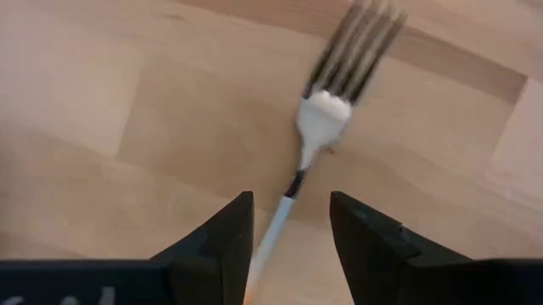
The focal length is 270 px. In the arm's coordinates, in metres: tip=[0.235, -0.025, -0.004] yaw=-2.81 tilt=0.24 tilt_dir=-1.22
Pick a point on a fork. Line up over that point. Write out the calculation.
Fork: pixel (327, 119)
Going straight down, the gripper lands at: (293, 193)
Error right in the picture: about 0.014 m
Error up in the picture: about 0.031 m
Picture right, in the arm's axes = (cos(yaw), sin(yaw)) = (cos(-2.81), sin(-2.81)) = (-0.946, -0.326)
Picture up, in the arm's axes = (-sin(yaw), cos(yaw)) = (0.326, -0.946)
Move = error right * picture right + error up * picture up = 0.014 * (-0.946, -0.326) + 0.031 * (0.326, -0.946) = (-0.003, -0.034) m
Goal = tip + move = (0.235, -0.025) + (-0.003, -0.034) = (0.232, -0.059) m
Length of the move = sqrt((-0.003)^2 + (-0.034)^2) = 0.034 m
Already lined up (within 0.02 m)? 0.034 >= 0.02, so no
